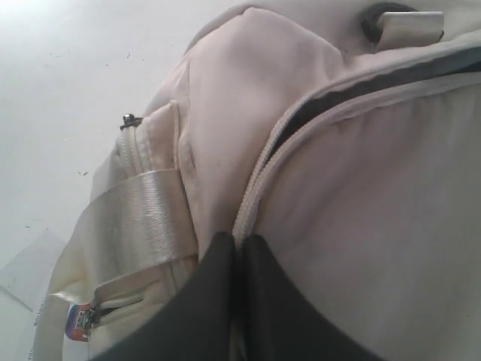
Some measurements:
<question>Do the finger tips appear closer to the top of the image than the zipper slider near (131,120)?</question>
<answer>no</answer>
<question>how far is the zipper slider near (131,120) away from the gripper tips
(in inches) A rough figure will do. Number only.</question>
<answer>3</answer>
